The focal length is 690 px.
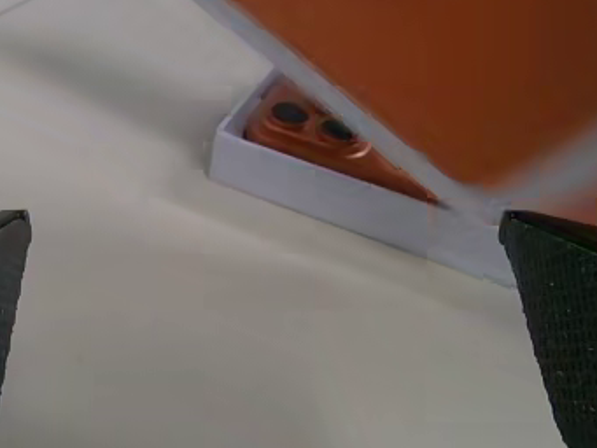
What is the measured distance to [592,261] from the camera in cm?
8.5

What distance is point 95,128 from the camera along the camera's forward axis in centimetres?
25.1

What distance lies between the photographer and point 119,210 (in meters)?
0.220

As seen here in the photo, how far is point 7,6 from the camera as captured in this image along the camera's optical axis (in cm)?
31.1

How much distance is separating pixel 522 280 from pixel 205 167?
6.39 inches

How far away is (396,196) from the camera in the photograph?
227 mm

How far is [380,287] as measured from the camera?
219mm

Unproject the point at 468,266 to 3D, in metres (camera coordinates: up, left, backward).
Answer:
(-0.013, -0.054, -0.233)

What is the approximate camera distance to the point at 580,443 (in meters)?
0.088

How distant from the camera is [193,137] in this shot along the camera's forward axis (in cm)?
26.0

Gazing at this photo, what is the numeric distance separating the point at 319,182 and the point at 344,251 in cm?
2.4

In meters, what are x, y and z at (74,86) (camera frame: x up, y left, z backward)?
(0.056, 0.091, -0.269)

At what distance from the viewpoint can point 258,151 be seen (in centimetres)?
23.2

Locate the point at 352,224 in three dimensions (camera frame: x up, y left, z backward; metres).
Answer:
(0.000, -0.018, -0.238)
